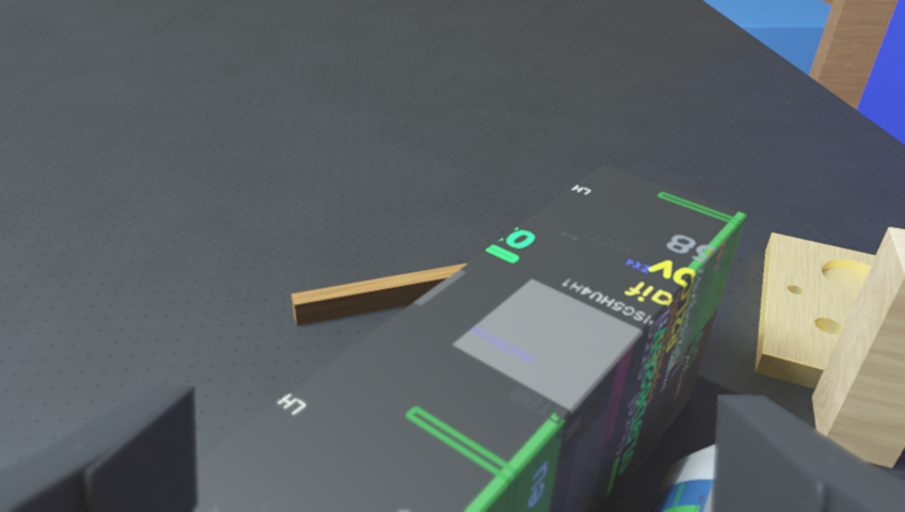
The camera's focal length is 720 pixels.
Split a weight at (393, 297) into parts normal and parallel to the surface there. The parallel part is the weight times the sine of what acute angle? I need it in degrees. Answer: About 90°.
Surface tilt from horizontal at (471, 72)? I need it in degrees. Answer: About 0°.
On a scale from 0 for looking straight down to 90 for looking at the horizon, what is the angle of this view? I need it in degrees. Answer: About 55°.
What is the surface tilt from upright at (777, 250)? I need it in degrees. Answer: About 89°.
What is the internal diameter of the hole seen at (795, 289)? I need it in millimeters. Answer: About 8 mm.
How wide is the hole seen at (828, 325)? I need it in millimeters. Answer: About 13 mm.
